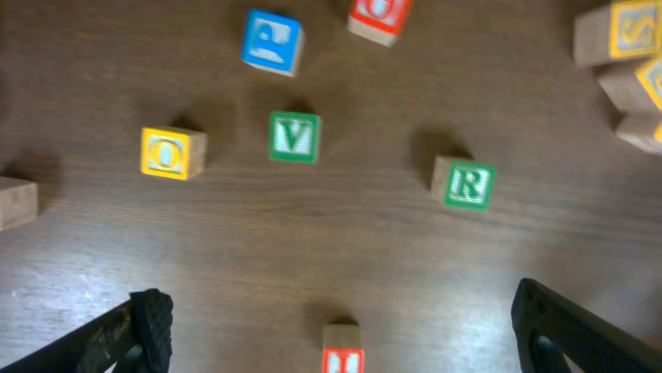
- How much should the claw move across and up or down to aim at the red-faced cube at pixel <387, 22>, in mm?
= right: 34, up: 72
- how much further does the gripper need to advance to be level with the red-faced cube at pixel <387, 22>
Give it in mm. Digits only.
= 155
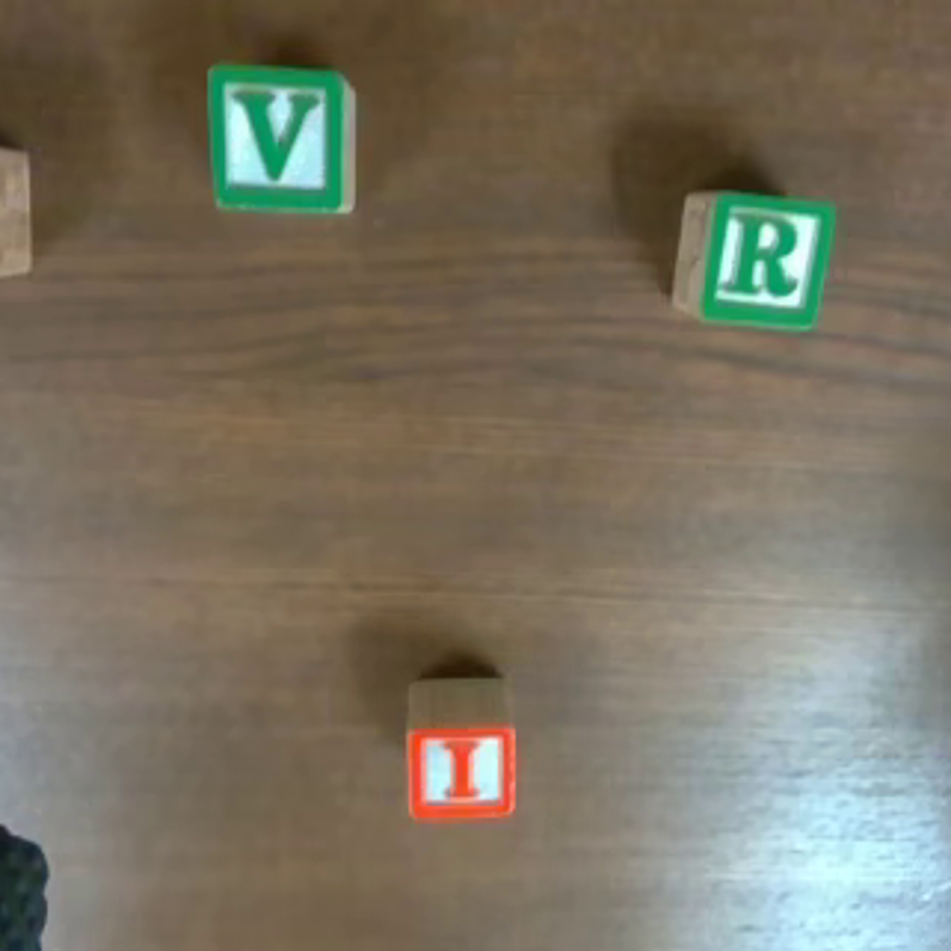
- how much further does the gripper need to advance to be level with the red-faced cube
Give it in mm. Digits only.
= 148
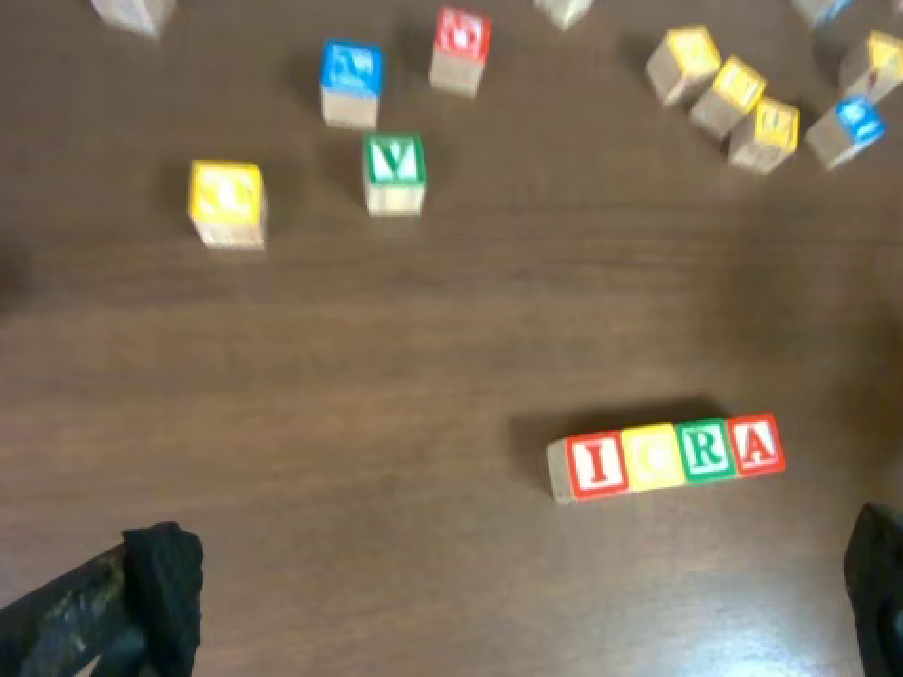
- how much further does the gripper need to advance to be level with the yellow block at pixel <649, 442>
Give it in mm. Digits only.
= 186
